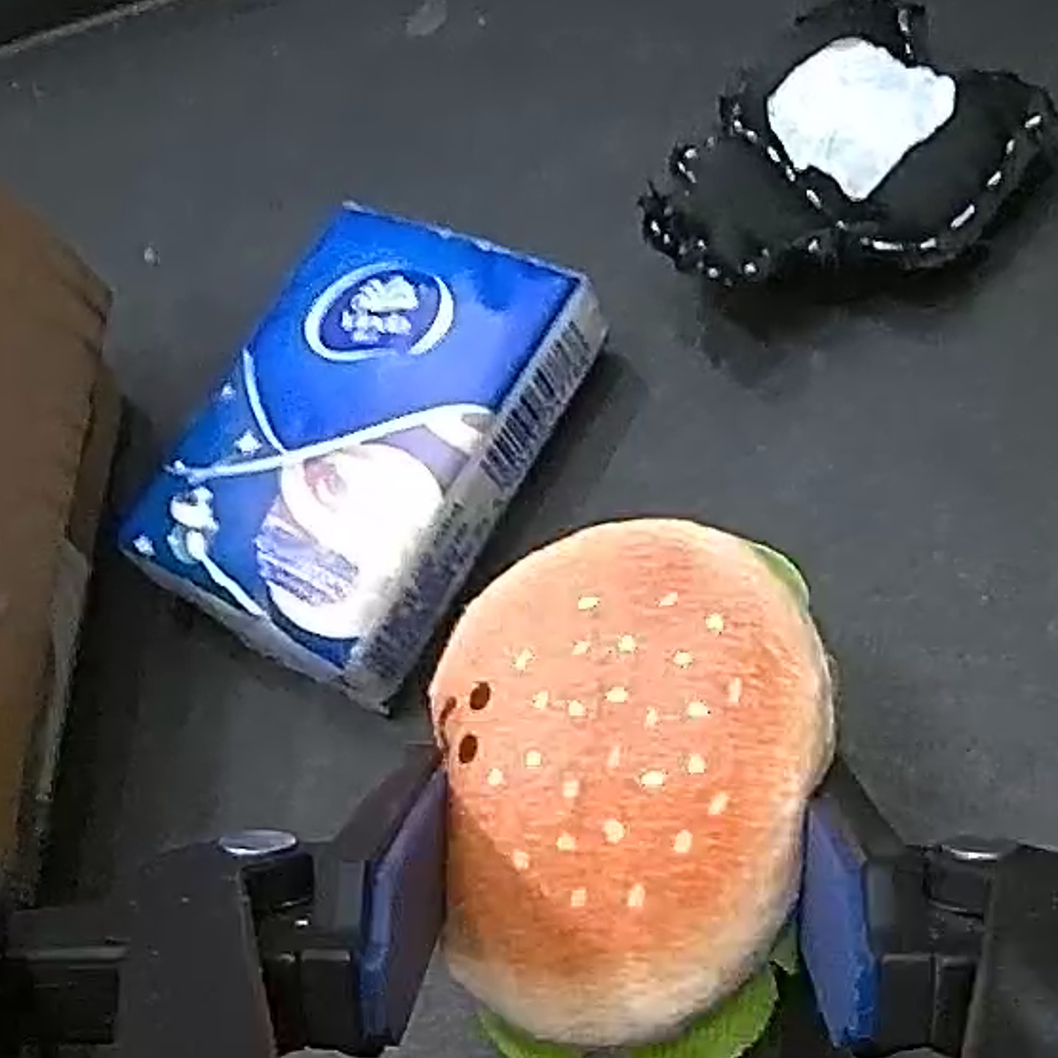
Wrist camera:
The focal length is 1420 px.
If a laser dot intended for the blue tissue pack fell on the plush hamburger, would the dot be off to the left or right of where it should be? right
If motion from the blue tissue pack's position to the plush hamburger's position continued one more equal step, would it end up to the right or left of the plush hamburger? right
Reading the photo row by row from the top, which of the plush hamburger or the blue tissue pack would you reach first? the blue tissue pack
